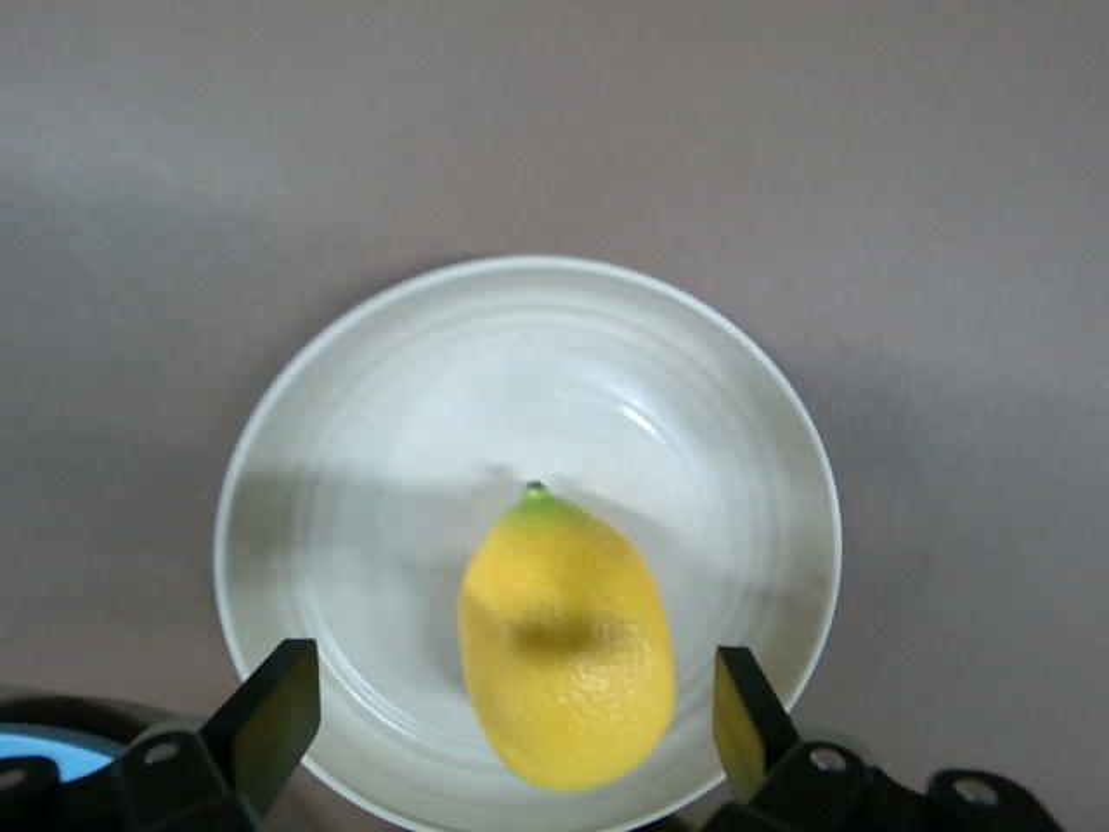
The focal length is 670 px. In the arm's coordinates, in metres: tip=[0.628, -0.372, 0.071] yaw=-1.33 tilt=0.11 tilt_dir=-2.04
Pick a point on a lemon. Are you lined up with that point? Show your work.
Lemon: pixel (565, 645)
Where the gripper would land: (516, 646)
Error right in the picture ≈ 0.014 m
Error up in the picture ≈ 0.001 m
Picture right, in the arm's axes = (cos(yaw), sin(yaw)) = (cos(-1.33), sin(-1.33)) = (0.238, -0.971)
Picture up, in the arm's axes = (-sin(yaw), cos(yaw)) = (0.971, 0.238)
Move = error right × picture right + error up × picture up = 0.014 × (0.238, -0.971) + 0.001 × (0.971, 0.238) = (0.004, -0.013) m
New position = tip + move = (0.628, -0.372) + (0.004, -0.013) = (0.632, -0.385) m
Length of the move = √(0.004² + (-0.013)²) = 0.014 m
Lined up (within 0.02 m)? 0.014 < 0.02, so yes
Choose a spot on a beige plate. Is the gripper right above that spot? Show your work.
Beige plate: pixel (435, 399)
Where the gripper would land: (516, 646)
Error right in the picture ≈ -0.022 m
Error up in the picture ≈ 0.061 m
Picture right, in the arm's axes = (cos(yaw), sin(yaw)) = (cos(-1.33), sin(-1.33)) = (0.238, -0.971)
Picture up, in the arm's axes = (-sin(yaw), cos(yaw)) = (0.971, 0.238)
Move = error right × picture right + error up × picture up = -0.022 × (0.238, -0.971) + 0.061 × (0.971, 0.238) = (0.054, 0.036) m
New position = tip + move = (0.628, -0.372) + (0.054, 0.036) = (0.682, -0.336) m
Length of the move = √(0.054² + 0.036²) = 0.065 m
Lined up (within 0.02 m)? 0.065 ≥ 0.02, so no
